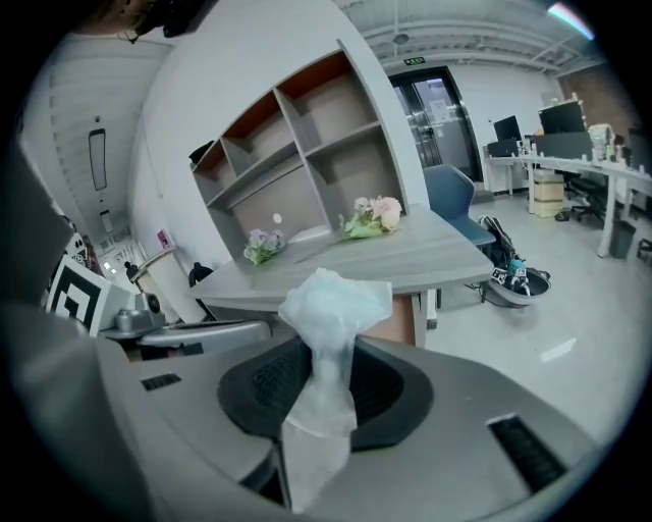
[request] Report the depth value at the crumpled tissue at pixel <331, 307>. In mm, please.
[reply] 98 mm.
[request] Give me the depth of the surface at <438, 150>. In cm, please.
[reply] 216.2 cm.
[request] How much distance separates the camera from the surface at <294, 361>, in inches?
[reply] 3.2 in.
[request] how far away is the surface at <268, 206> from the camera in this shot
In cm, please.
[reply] 73.0 cm.
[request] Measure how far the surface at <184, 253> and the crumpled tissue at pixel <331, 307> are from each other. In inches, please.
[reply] 78.5 in.
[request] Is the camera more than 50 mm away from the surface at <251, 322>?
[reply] Yes.
